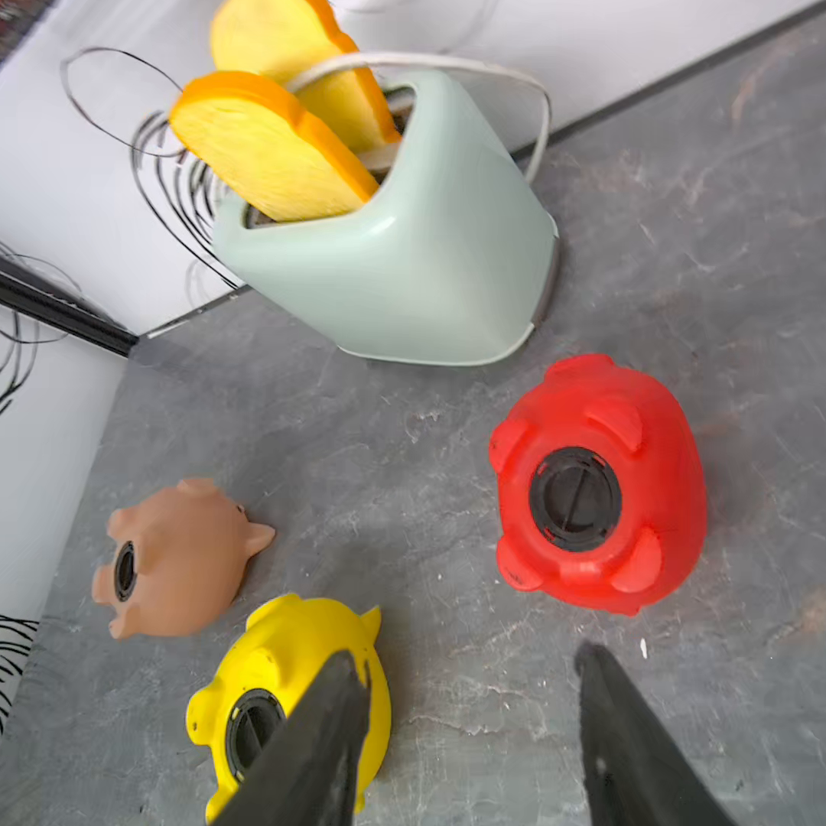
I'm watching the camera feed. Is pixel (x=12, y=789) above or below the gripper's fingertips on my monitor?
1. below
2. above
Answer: 1. below
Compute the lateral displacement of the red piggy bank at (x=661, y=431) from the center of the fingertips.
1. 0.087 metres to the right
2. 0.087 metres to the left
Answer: 1. 0.087 metres to the right
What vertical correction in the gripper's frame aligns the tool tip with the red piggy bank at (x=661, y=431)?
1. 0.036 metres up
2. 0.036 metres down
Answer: 2. 0.036 metres down
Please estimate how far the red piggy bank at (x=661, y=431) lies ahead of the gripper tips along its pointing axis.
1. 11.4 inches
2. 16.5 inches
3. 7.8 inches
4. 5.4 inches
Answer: 4. 5.4 inches
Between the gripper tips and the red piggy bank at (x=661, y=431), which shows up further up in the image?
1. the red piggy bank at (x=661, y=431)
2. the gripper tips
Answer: 1. the red piggy bank at (x=661, y=431)
